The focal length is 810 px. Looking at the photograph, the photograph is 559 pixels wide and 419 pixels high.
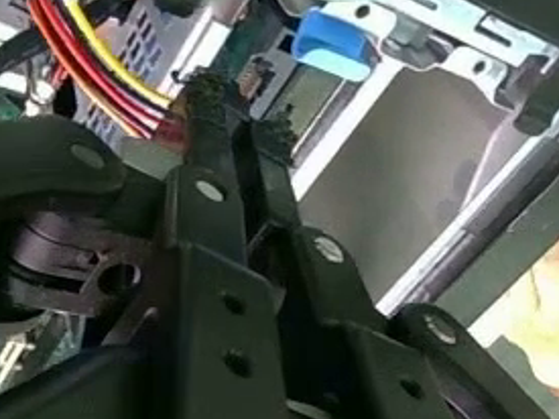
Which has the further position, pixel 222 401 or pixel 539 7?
pixel 539 7

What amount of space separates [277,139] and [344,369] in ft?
0.21

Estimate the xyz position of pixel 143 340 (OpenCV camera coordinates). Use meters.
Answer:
(-0.015, 0.015, 0.091)

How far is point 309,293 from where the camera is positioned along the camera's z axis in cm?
11.5

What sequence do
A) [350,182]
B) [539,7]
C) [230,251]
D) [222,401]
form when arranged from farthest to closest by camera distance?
[350,182], [539,7], [230,251], [222,401]

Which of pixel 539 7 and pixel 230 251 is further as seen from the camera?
pixel 539 7

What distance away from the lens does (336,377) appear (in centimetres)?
10.2

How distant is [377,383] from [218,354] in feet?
0.07

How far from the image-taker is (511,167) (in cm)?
20.8

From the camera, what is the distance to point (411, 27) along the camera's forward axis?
180 millimetres

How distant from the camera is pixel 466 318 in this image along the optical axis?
0.23 metres

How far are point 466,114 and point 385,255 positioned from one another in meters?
0.05

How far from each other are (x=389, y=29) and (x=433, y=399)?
3.93 inches

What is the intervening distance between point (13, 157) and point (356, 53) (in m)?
0.10

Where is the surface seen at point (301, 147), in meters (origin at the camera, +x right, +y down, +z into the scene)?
(0.005, -0.015, 0.204)

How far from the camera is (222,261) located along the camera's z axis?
98 millimetres

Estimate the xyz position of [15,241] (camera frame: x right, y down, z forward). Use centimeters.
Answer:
(-3.4, 0.4, 10.2)

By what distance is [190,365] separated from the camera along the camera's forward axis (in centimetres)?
7.9

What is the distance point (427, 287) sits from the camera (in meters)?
0.23

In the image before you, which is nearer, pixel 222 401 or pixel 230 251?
pixel 222 401

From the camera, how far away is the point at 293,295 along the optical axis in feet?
0.39

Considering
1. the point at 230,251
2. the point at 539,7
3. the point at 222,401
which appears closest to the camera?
the point at 222,401
